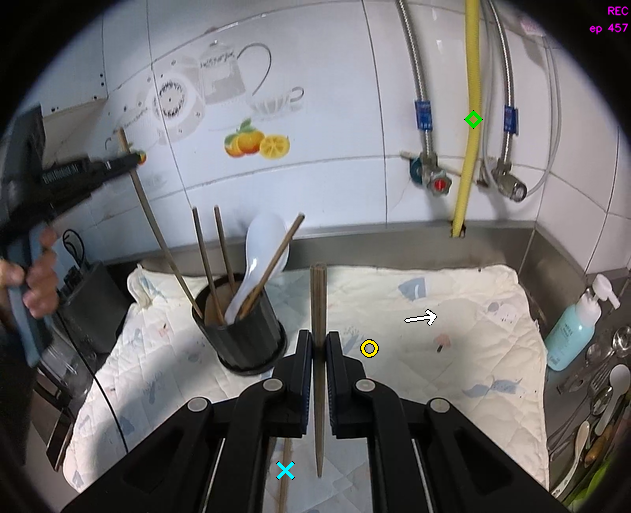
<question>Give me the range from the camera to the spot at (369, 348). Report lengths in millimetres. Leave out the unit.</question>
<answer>328</answer>
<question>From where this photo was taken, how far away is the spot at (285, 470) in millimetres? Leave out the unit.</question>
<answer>208</answer>
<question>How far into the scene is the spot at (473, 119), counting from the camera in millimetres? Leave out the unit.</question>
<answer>224</answer>
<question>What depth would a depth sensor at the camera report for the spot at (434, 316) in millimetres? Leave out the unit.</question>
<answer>343</answer>
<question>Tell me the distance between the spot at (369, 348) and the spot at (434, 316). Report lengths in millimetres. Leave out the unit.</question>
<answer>117</answer>
